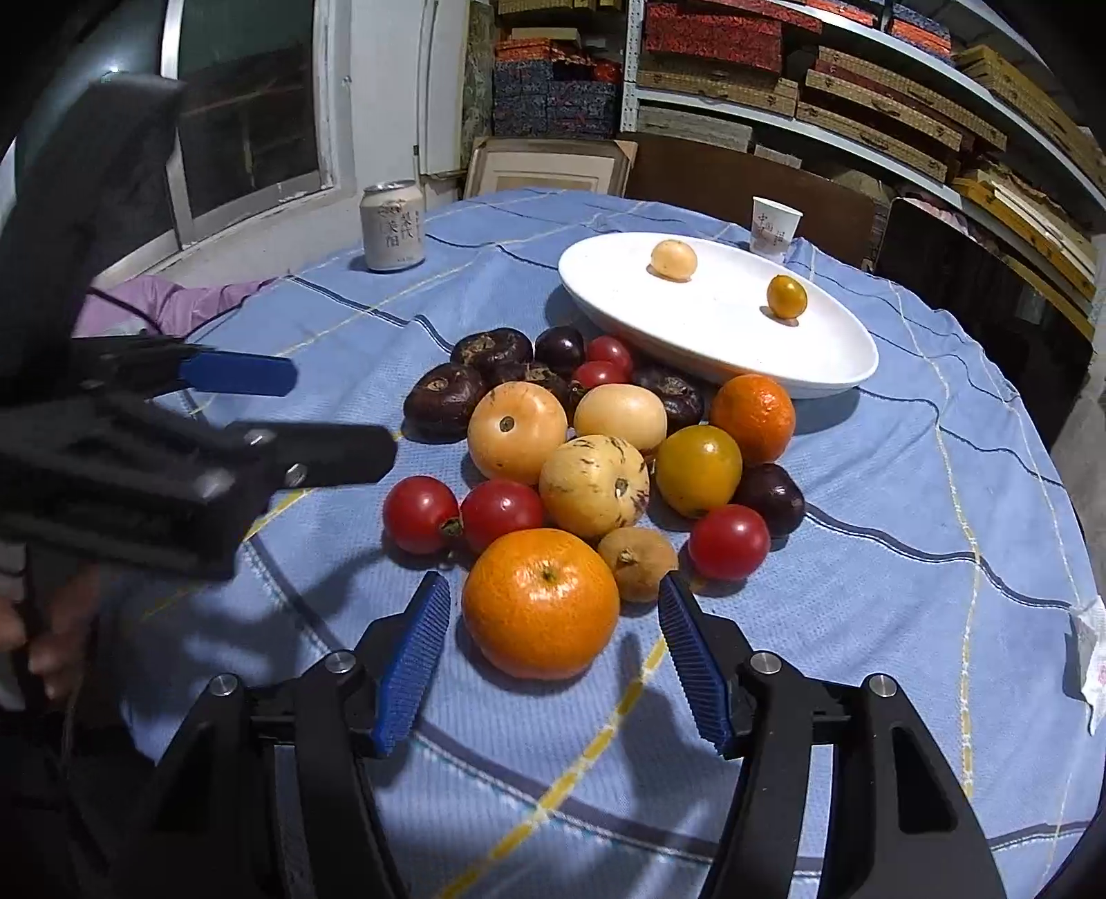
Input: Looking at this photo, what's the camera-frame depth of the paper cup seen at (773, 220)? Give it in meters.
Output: Close to 0.439 m.
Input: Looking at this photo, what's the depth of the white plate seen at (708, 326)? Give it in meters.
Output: Close to 0.291 m.
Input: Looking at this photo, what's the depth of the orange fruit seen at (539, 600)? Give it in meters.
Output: Close to 0.107 m.
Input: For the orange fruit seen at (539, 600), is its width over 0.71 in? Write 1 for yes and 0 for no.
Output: 1
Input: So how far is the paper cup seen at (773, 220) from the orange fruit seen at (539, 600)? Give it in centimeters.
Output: I'd say 57.4 cm.
